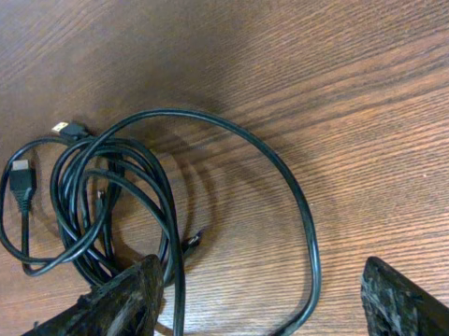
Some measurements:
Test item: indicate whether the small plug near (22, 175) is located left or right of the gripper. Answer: Left.
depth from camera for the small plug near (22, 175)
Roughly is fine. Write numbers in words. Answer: Three hundred eight millimetres.
